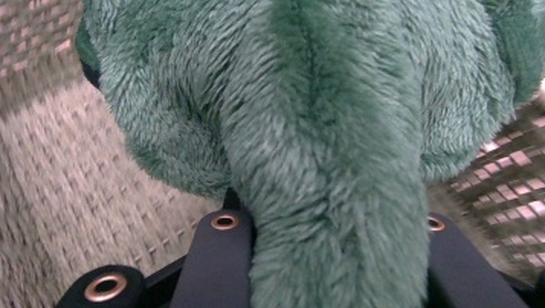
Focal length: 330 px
**Question:** Is the point at (132, 162) at a shallower depth than the point at (185, 183)?
**Answer:** No.

**Question:** Is the point at (191, 134) at a shallower depth than the point at (539, 185)?
**Answer:** Yes.

**Question:** Is the point at (70, 188) at a shallower depth than the point at (304, 133)?
**Answer:** No.

**Question:** Less than 0.19 m from the camera: is that where the point at (484, 102) is?
**Answer:** Yes.

**Question:** Any idea how far the point at (304, 133) is from the point at (70, 188) in metres?
**Answer:** Approx. 0.232 m.

**Question:** Taking depth into account, what's the distance between the point at (185, 183) and the point at (132, 162) in metres?
**Answer:** Approx. 0.169 m.

